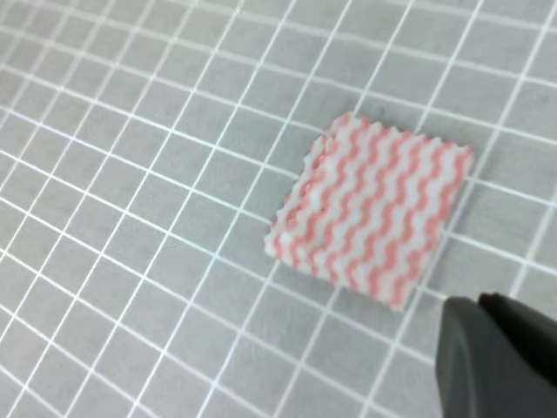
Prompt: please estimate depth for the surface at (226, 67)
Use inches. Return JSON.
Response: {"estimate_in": 17.4}

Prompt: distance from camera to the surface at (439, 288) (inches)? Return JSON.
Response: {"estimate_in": 12.8}

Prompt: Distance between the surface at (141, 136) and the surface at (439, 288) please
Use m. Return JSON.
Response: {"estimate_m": 0.272}

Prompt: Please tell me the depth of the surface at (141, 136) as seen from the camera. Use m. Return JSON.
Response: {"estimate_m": 0.452}

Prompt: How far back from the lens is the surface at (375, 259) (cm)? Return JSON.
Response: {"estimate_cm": 34.2}

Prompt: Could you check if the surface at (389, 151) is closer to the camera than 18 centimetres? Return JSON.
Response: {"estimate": false}

